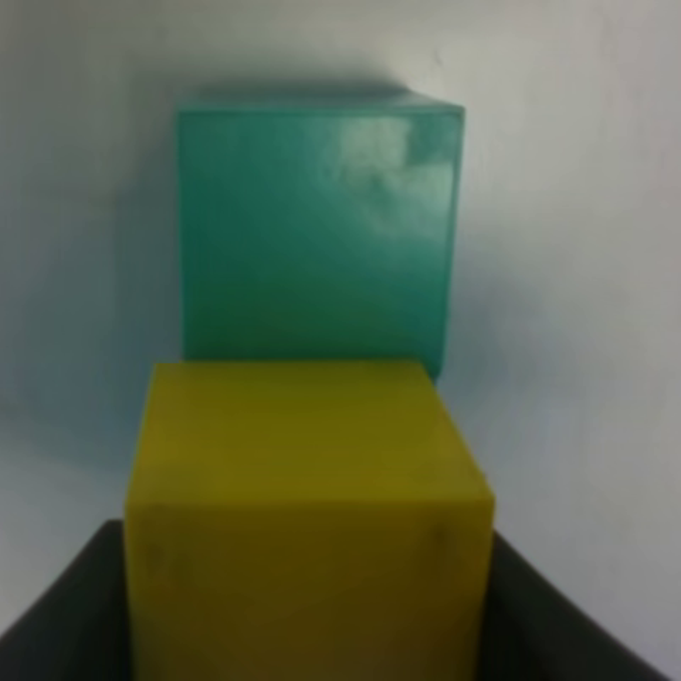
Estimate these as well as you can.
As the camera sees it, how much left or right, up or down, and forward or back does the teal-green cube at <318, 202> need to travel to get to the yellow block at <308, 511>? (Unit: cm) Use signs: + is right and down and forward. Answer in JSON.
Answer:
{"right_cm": -0.3, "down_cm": 4.1, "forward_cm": -3.4}
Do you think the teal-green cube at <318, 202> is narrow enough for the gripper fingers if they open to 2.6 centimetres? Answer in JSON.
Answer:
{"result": false}
